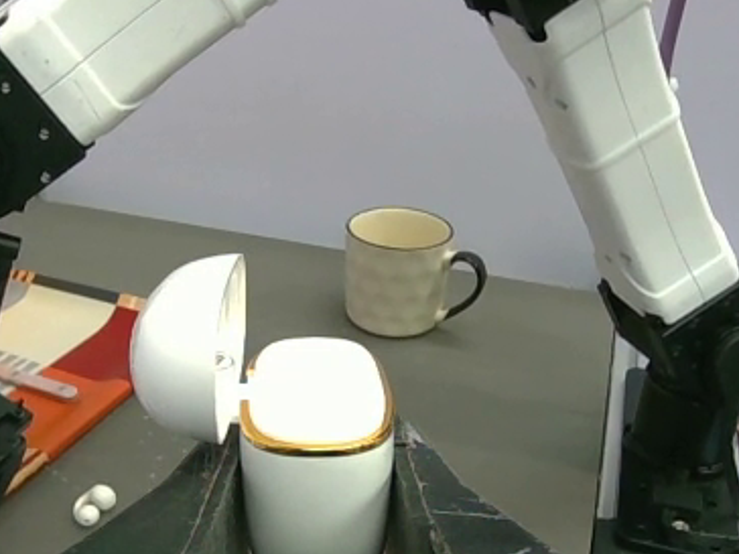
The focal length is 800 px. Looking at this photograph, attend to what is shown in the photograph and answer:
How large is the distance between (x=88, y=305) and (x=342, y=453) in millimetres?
628

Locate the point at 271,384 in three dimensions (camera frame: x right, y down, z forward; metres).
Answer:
(-0.015, 0.016, 0.118)

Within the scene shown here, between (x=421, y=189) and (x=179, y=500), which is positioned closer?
(x=179, y=500)

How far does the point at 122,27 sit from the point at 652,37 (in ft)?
0.760

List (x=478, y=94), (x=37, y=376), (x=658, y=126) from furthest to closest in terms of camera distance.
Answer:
(x=478, y=94) → (x=37, y=376) → (x=658, y=126)

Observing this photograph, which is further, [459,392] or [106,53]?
[459,392]

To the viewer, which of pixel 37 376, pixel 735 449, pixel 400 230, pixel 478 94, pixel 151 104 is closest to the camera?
pixel 735 449

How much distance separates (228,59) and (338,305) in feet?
1.022

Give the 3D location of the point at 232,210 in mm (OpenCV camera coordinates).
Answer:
(-161, -78, 929)

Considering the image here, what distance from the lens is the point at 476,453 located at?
1.794ft

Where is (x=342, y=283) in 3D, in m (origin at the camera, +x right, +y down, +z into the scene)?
(-0.027, 0.007, 0.770)

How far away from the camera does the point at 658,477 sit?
0.510 m

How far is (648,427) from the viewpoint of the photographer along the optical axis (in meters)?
0.517

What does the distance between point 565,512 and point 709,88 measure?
0.433 metres

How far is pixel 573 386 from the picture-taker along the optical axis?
2.059 feet

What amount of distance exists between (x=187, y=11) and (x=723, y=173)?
606mm

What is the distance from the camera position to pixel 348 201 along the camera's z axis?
34.67 inches

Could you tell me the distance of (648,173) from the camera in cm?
40.5

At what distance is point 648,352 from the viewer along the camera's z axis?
47.6 cm

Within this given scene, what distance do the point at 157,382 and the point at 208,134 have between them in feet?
2.690

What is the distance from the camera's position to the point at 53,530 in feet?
1.499

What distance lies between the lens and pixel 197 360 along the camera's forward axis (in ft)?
0.367

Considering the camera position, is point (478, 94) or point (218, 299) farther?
point (478, 94)
